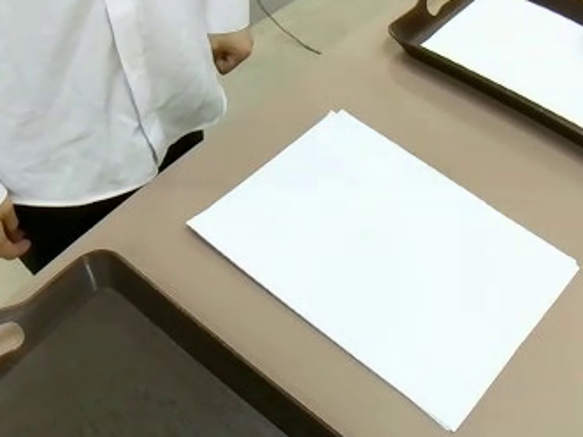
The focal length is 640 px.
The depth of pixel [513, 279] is 21 inches.
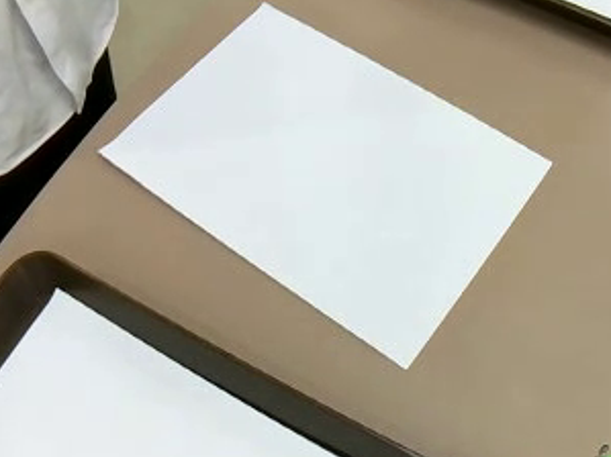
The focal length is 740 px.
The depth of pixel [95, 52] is 30 inches.
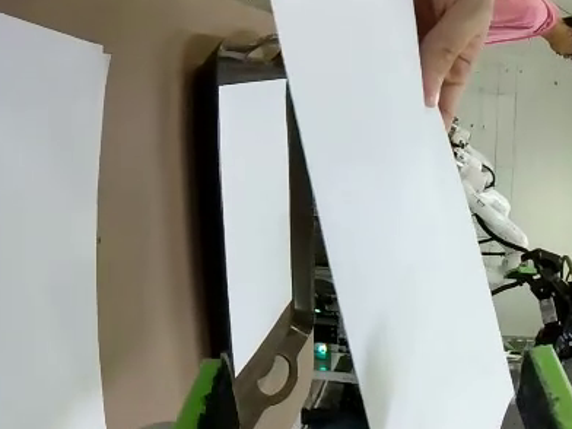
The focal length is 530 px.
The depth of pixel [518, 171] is 188 inches.
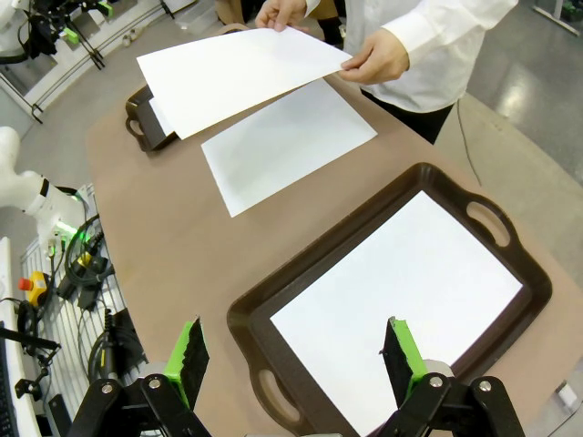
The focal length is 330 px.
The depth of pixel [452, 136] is 57 inches.
